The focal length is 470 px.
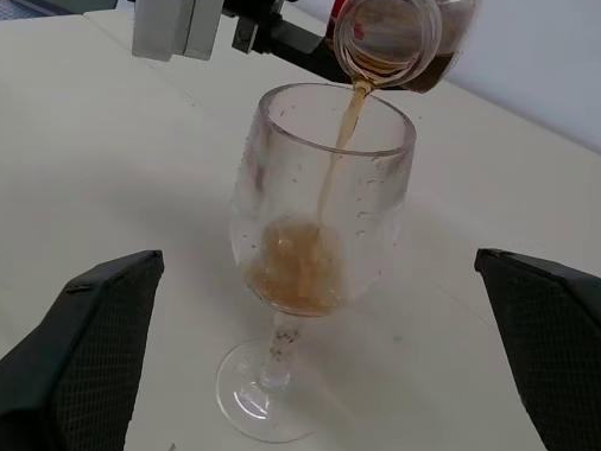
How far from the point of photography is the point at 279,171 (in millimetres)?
167

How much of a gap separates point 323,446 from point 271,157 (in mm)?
173

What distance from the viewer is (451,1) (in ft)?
0.576

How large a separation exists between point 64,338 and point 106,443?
0.020 m

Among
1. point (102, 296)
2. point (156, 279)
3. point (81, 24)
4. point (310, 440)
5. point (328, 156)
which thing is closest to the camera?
point (102, 296)

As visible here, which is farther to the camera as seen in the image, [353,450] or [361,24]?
[353,450]

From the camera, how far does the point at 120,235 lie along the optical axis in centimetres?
34.1

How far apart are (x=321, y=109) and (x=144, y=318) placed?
12.0cm

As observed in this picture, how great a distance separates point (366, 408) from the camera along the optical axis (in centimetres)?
27.9

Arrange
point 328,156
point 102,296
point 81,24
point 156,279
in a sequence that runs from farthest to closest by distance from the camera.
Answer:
point 81,24, point 328,156, point 156,279, point 102,296

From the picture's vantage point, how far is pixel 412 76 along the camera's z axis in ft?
0.613

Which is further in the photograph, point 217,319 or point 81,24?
point 81,24

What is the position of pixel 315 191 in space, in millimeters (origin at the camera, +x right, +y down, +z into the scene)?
(5, -12, 167)

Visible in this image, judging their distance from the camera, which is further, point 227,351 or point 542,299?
point 227,351

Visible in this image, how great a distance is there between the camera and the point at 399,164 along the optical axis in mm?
168

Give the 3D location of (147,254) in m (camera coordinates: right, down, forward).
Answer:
(-0.033, 0.006, 0.099)

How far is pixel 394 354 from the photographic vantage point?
0.313m

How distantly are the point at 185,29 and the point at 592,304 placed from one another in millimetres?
143

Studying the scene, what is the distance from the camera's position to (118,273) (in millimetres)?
79

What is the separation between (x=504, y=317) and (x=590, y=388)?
2.6 centimetres

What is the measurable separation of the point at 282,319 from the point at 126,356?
0.148 metres

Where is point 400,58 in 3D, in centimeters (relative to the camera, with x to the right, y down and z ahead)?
(3.9, -6.5, 18.3)

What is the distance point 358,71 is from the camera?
190 millimetres
